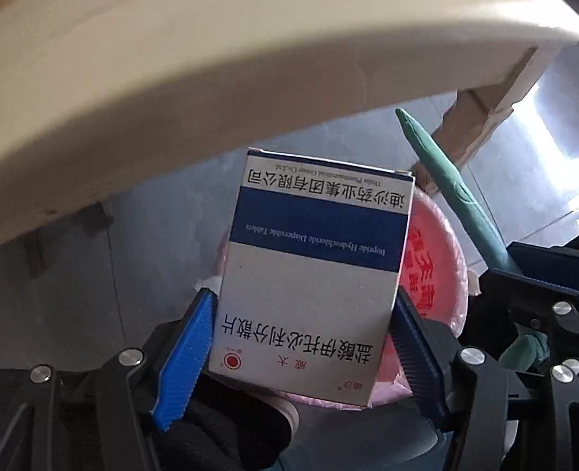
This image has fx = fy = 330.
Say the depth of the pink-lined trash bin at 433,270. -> The distance from the camera to the pink-lined trash bin at 433,270 comes out to 0.355 m.
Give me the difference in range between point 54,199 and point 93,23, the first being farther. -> Point 54,199 is more remote from the camera than point 93,23 by 0.036 m.
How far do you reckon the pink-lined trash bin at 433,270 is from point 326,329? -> Measured point to point, the pink-lined trash bin at 433,270 and point 326,329 are 0.296 m apart.
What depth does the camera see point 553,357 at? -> The distance from the camera to point 553,357 is 0.078 m.
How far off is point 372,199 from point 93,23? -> A straight line from point 93,23 to point 372,199 would be 0.241 m long.
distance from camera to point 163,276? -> Relative to the camera, point 163,276 sits at a depth of 0.591 m.
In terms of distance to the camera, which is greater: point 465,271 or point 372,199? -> Comparing point 465,271 with point 372,199, the object at greater depth is point 465,271.
